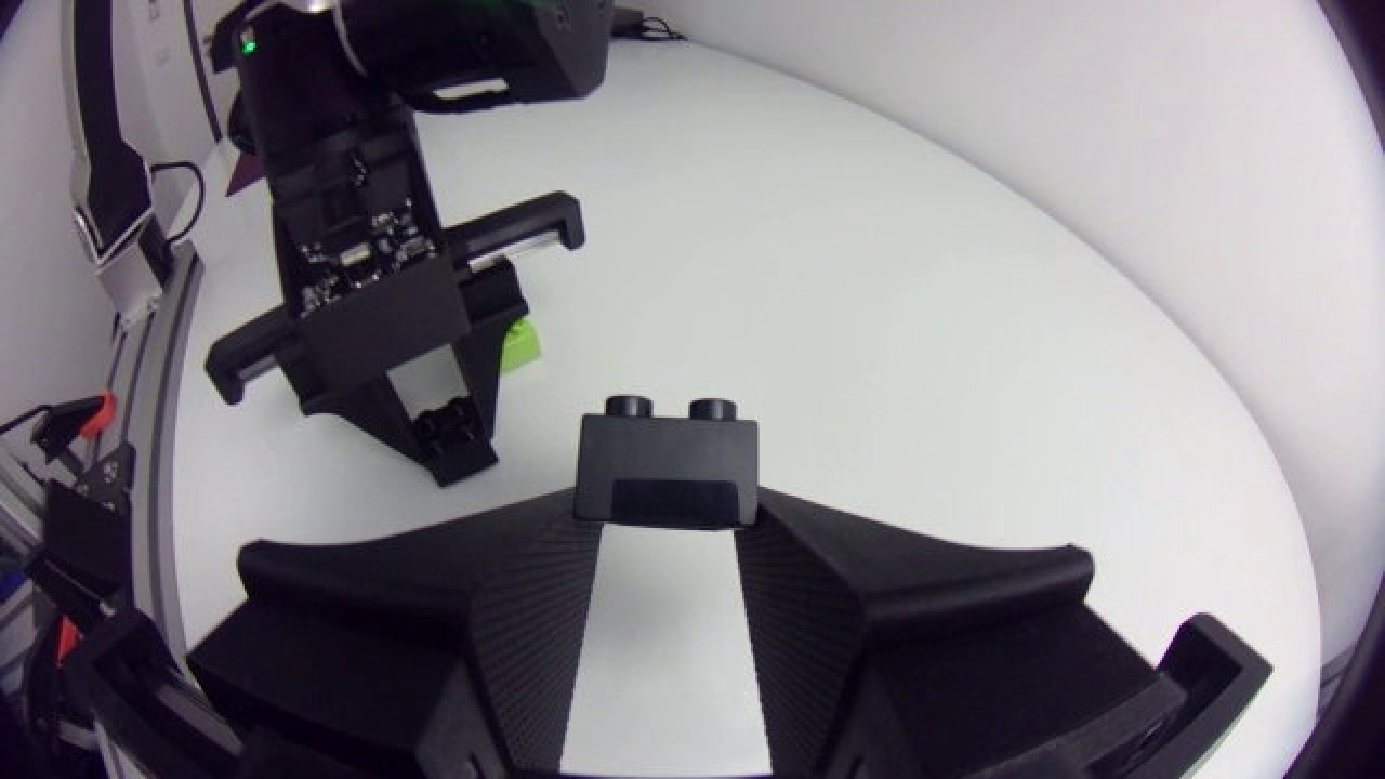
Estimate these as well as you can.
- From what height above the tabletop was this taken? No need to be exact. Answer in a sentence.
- The camera is at 20 centimeters.
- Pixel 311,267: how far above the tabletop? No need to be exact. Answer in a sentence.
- It's 14 centimeters up.
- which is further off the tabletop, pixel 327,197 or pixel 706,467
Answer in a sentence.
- It's pixel 327,197.
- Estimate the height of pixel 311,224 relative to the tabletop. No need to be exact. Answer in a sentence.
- Its height is 14 centimeters.
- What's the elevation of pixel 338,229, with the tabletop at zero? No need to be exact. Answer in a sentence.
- Its height is 14 centimeters.
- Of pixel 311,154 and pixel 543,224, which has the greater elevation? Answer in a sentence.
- Pixel 311,154 is higher.
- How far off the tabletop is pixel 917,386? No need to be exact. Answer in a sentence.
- Its height is 0 centimeters.
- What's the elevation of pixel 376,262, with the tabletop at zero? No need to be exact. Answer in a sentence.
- It's 14 centimeters up.
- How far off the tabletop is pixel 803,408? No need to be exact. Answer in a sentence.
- Its height is 0 centimeters.
